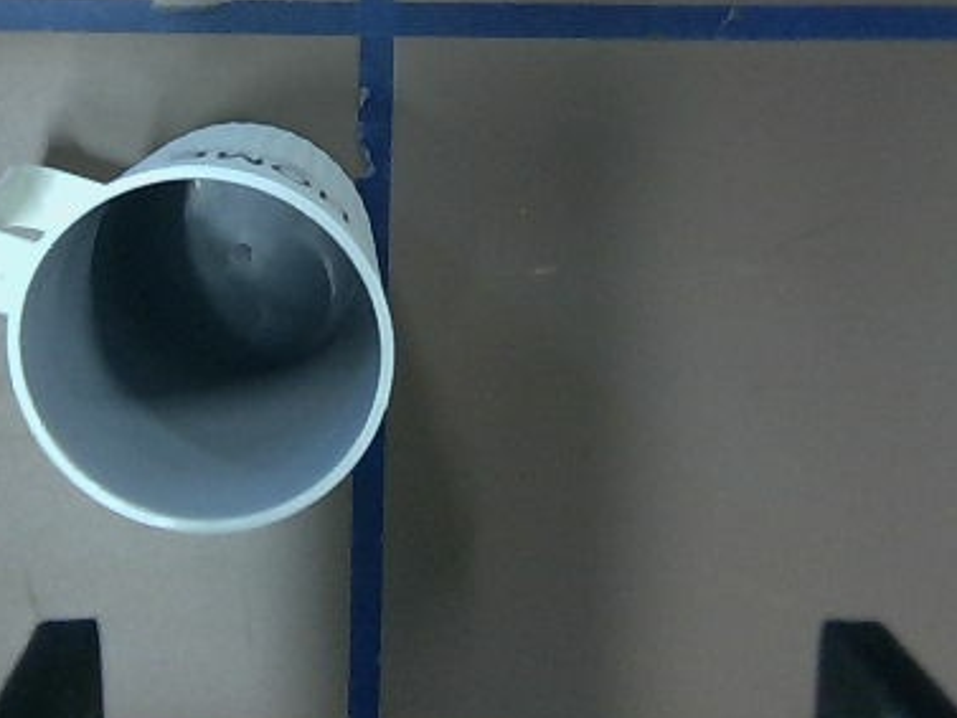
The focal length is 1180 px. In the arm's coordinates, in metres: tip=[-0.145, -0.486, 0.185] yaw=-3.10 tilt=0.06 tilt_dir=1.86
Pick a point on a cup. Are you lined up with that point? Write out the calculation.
Cup: pixel (191, 300)
Where the gripper would land: (396, 311)
Gap right in the picture ≈ -0.061 m
Gap up in the picture ≈ 0.006 m
Picture right, in the arm's axes = (cos(yaw), sin(yaw)) = (cos(-3.10), sin(-3.10)) = (-0.999, -0.042)
Picture up, in the arm's axes = (-sin(yaw), cos(yaw)) = (0.042, -0.999)
Move = gap right · picture right + gap up · picture up = -0.061 · (-0.999, -0.042) + 0.006 · (0.042, -0.999) = (0.061, -0.003) m
Goal = tip + move = (-0.145, -0.486) + (0.061, -0.003) = (-0.084, -0.489) m
Length of the move = √(0.061² + (-0.003)²) = 0.061 m
Lined up (within 0.02 m)? 0.061 ≥ 0.02, so no
